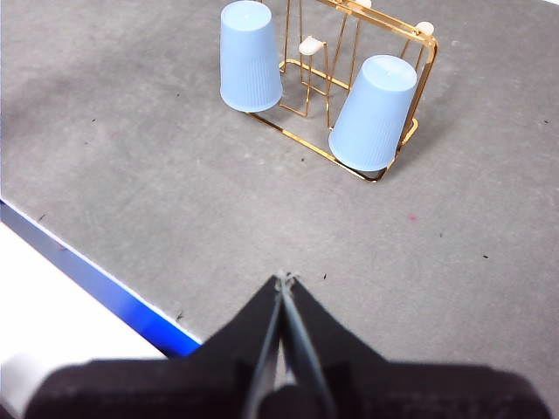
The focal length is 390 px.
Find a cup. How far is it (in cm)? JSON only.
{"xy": [251, 82], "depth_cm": 46.6}
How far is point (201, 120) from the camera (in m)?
0.55
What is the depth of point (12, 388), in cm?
37.7
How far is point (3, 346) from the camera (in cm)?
39.6
